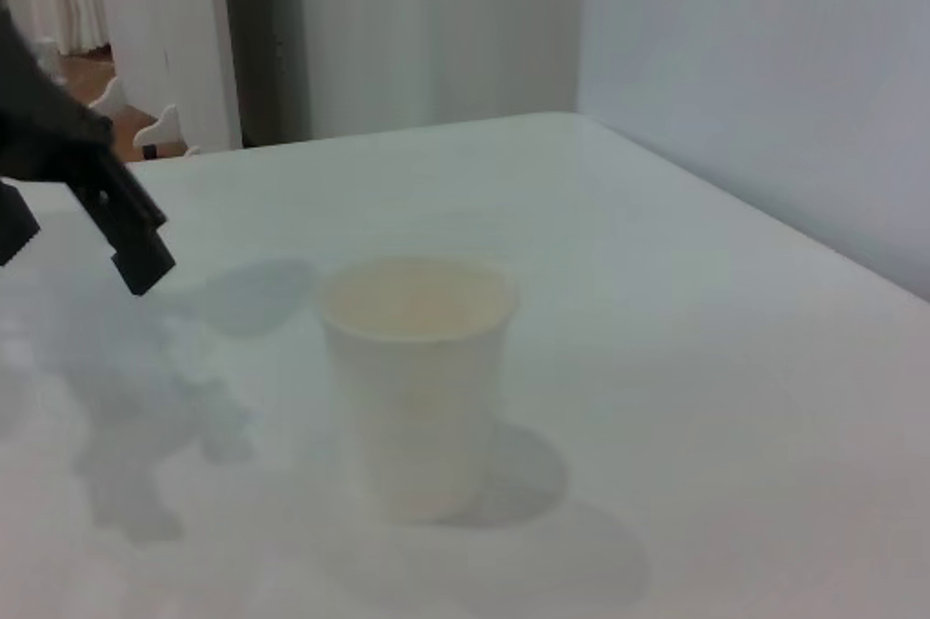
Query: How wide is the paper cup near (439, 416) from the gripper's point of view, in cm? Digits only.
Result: 5.6
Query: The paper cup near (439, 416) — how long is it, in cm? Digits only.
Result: 9.7
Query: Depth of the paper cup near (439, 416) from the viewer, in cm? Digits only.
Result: 37.5
